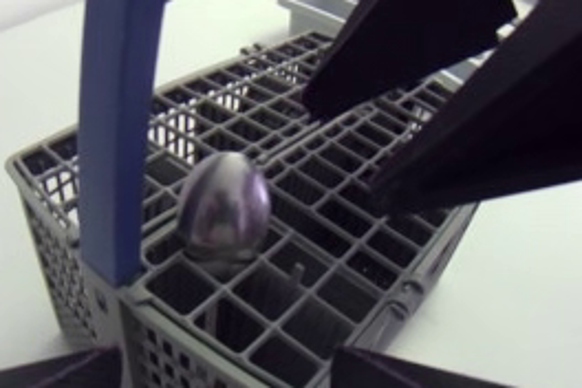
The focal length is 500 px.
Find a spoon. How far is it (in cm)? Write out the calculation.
Position in the image: (225, 208)
Opposite edges: (222, 153), (222, 263)
Span in the image = 263 - 153 = 110 px
Real span ≈ 3.4 cm
Depth = focal length * real span / span in the image = 500 * 3.4 / 110 = 15.5 cm
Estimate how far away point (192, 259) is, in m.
0.155
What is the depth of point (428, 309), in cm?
30.1
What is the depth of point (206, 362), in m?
0.135
